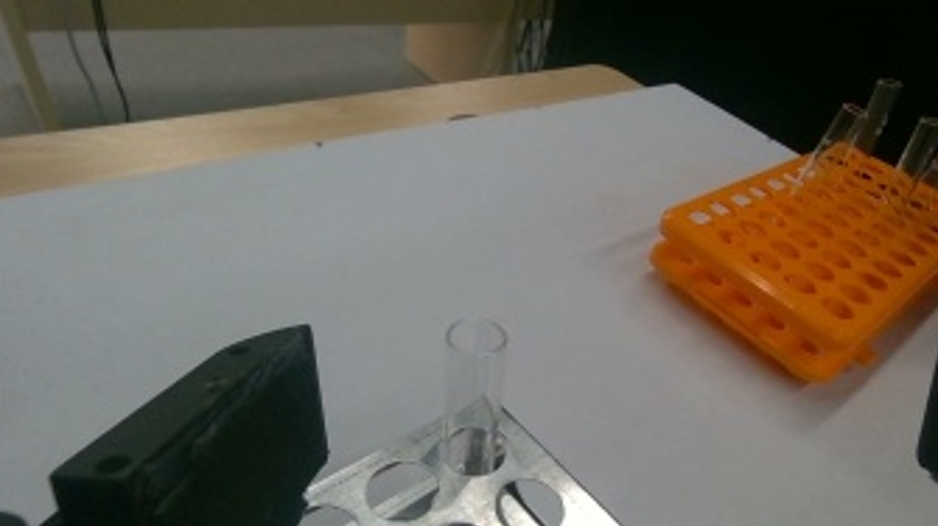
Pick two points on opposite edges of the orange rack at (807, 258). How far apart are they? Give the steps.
True size ≈ 12.5 cm
Edge pixels: (735, 183), (905, 307)
Size in pixels = √((905 - 735)² + (307 - 183)²) = 210 px
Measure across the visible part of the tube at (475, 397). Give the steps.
True size ≈ 1.4 cm
Edge pixels: (447, 396), (500, 398)
Size in pixels = √((500 - 447)² + (398 - 396)²) = 53 px
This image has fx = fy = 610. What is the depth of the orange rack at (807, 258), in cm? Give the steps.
Depth = focal length · true size / size in pixels = 610 · 12.5 / 210 = 36.3 cm
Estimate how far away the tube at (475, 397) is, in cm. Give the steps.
Depth = focal length · true size / size in pixels = 610 · 1.4 / 53 = 16.1 cm
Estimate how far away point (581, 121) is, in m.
0.526
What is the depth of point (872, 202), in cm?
40.8
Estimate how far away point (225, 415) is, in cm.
6.8
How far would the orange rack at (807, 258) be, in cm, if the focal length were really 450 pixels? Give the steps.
Depth = focal length · true size / size in pixels = 450 · 12.5 / 210 = 26.8 cm
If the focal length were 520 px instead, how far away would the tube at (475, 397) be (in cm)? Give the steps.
Depth = focal length · true size / size in pixels = 520 · 1.4 / 53 = 13.7 cm
